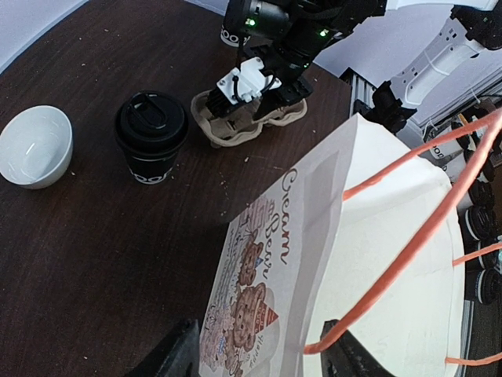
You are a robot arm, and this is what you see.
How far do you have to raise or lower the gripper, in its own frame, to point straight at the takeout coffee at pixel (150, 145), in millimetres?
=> 30 millimetres up
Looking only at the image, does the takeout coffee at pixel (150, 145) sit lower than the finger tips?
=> no
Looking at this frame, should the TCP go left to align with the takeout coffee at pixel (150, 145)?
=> yes
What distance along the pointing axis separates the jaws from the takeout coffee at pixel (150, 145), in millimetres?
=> 188 millimetres
